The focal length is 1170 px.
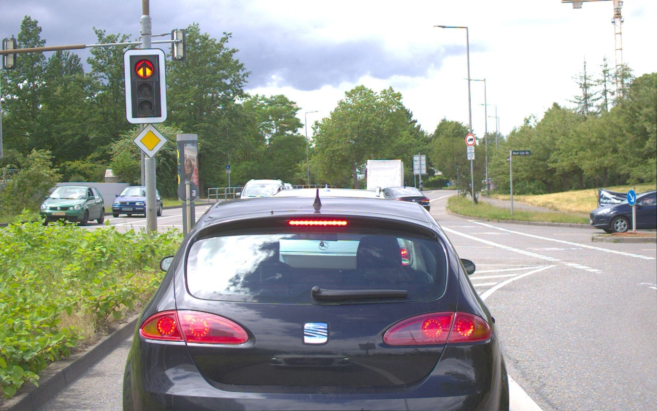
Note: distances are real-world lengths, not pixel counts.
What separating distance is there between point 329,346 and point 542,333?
7894 millimetres

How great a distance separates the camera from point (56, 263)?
45.5 ft

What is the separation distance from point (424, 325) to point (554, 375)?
197 inches

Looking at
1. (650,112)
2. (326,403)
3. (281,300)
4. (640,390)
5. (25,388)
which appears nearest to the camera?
(326,403)

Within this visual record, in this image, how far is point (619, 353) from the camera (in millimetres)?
10898

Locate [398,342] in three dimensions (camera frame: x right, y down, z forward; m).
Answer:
(0.30, 0.58, 4.84)

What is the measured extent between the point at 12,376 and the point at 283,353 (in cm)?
279

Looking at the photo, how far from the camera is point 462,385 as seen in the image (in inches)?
191

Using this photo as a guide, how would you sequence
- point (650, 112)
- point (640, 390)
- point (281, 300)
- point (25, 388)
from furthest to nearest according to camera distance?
1. point (650, 112)
2. point (640, 390)
3. point (25, 388)
4. point (281, 300)

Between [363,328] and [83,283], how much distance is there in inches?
330

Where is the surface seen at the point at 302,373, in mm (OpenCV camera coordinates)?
(-98, 693, 4771)

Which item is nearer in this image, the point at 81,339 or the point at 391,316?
the point at 391,316

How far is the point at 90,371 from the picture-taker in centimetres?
921

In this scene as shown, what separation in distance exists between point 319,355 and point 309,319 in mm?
168

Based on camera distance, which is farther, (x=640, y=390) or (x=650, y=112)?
(x=650, y=112)

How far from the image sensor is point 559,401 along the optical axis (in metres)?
8.44

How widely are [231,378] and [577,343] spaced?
7342 millimetres

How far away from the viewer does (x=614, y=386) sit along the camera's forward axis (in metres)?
9.00

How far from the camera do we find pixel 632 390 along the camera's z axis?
8.88m

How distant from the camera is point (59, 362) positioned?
8.52 metres

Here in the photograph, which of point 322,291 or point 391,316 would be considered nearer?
point 391,316

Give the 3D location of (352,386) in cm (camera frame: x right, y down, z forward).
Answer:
(11, 74, 475)

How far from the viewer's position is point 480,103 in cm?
6628
